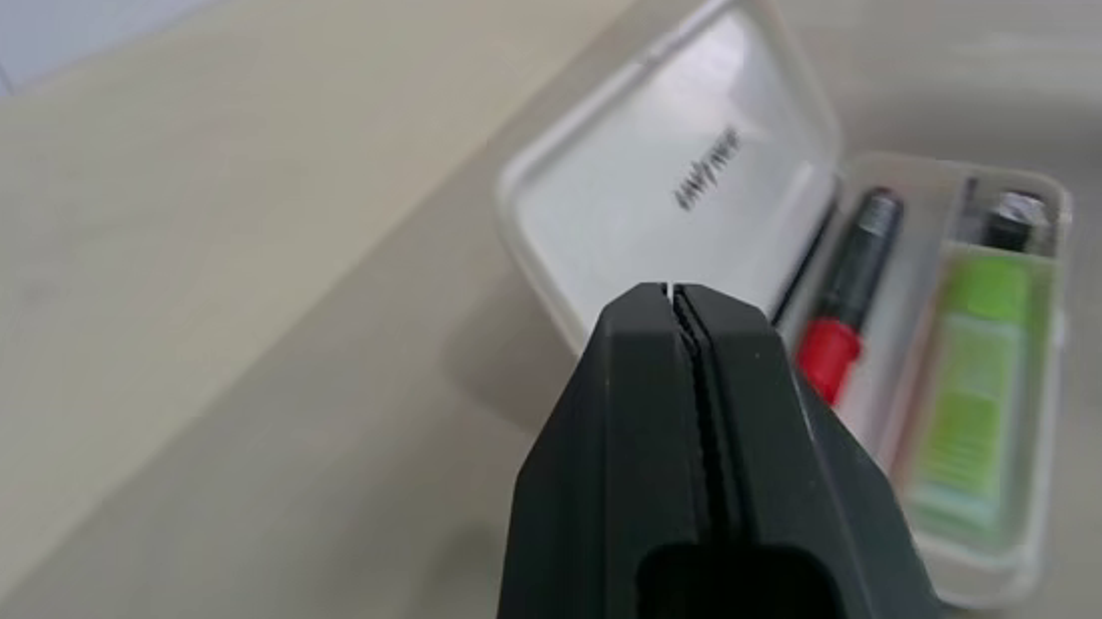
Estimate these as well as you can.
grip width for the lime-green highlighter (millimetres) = 27
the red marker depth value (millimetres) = 234
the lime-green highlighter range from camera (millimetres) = 219
